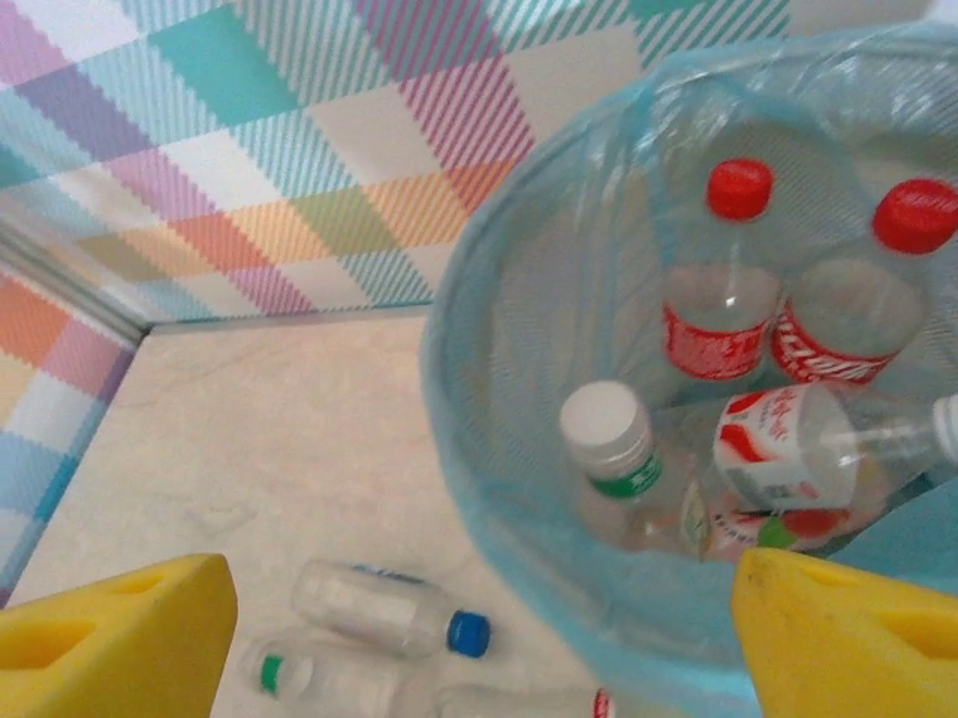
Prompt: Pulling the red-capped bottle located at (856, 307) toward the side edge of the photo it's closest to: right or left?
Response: Right

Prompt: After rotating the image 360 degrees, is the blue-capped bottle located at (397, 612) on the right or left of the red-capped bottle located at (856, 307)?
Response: Left

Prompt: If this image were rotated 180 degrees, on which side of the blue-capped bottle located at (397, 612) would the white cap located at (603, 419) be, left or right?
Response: Left

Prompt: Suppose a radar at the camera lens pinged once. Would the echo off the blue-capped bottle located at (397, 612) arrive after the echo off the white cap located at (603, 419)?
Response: Yes

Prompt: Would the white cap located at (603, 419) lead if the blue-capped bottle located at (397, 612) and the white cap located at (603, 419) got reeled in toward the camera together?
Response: Yes

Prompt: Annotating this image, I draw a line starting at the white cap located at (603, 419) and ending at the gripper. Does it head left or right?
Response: Left

